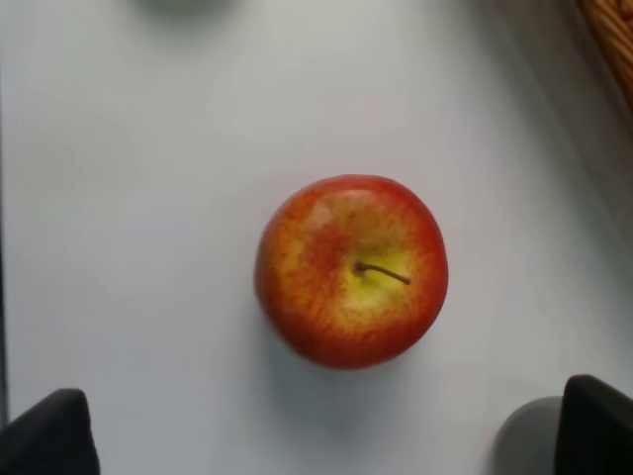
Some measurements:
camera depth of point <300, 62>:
28.9cm.
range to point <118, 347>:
28.0cm.
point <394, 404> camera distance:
29.2cm.
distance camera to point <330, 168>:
29.0cm.
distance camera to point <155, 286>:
28.2cm.
